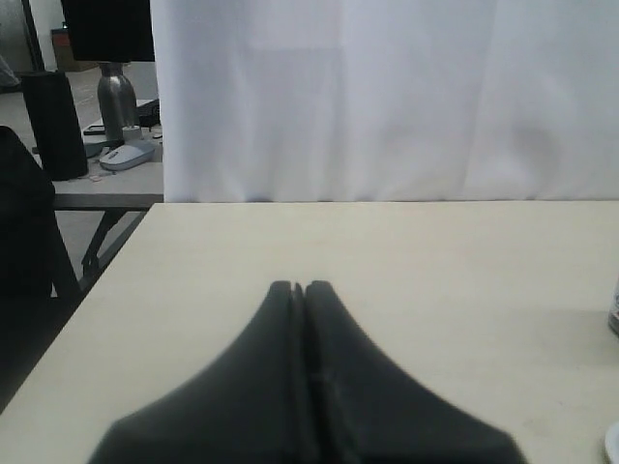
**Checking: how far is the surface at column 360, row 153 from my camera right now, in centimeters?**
68.0 centimeters

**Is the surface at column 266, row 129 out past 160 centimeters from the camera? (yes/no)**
no

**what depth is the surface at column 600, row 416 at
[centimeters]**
35.5 centimeters

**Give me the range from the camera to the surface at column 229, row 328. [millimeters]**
457 millimeters

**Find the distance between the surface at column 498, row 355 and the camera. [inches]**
16.4 inches

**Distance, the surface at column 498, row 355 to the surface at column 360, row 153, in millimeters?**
347 millimeters

